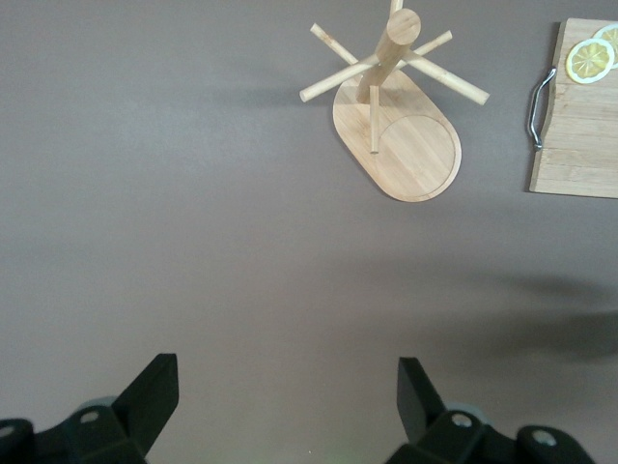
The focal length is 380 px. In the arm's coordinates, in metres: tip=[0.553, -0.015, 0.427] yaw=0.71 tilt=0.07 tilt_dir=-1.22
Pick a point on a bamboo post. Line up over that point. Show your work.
Bamboo post: at (402, 31)
Going straight down, the gripper lands at: (312, 233)
Gap right in the picture ≈ 0.076 m
Gap up in the picture ≈ 0.192 m
Picture right, in the arm's axes = (cos(yaw), sin(yaw)) = (cos(0.71), sin(0.71)) = (0.758, 0.652)
Picture up, in the arm's axes = (-sin(yaw), cos(yaw)) = (-0.652, 0.758)
Move = gap right × picture right + gap up × picture up = 0.076 × (0.758, 0.652) + 0.192 × (-0.652, 0.758) = (-0.068, 0.195) m
New position = tip + move = (0.553, -0.015) + (-0.068, 0.195) = (0.485, 0.180) m
Length of the move = √((-0.068)² + 0.195²) = 0.207 m
Already lined up (within 0.02 m)? 0.207 ≥ 0.02, so no
